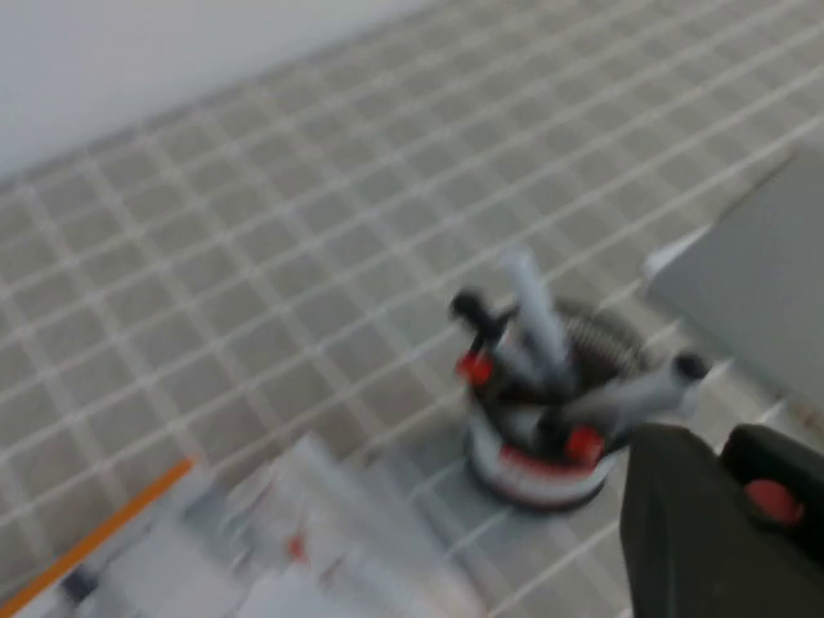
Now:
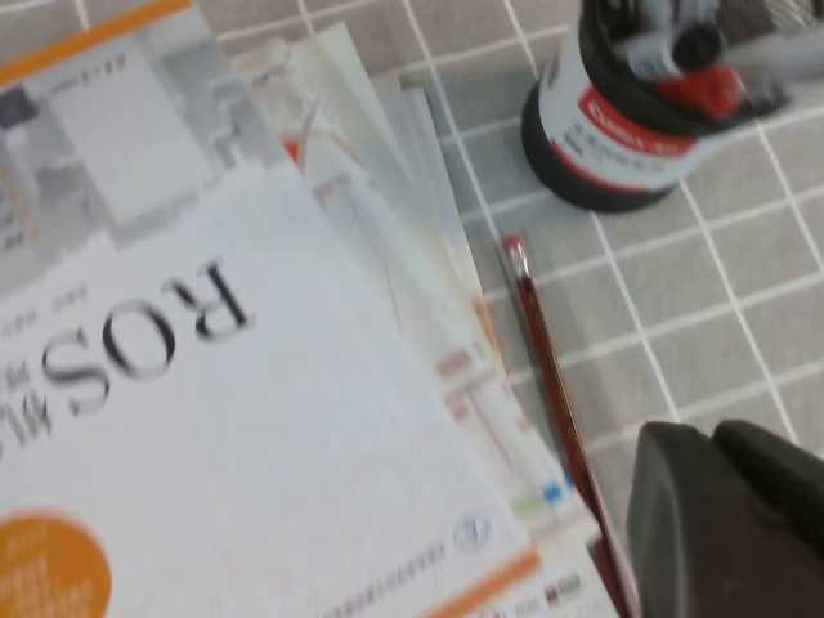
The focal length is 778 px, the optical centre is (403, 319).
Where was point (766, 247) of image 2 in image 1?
hidden
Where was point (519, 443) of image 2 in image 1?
out of view
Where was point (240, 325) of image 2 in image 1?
out of view
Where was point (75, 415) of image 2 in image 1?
out of view
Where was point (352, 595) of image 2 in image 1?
out of view
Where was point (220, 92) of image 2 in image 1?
[231, 524]
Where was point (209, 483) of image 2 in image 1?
out of view
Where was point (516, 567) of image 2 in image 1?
out of view
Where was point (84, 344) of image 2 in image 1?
out of view
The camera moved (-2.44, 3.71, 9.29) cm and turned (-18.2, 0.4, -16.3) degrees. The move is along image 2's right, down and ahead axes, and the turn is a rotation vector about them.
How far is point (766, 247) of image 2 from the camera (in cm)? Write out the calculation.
In image 1: hidden, so can't triangulate
Estimated depth ~ 36.3 cm
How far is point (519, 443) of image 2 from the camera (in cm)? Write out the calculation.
In image 1: out of view, so can't triangulate
Estimated depth ~ 29.5 cm
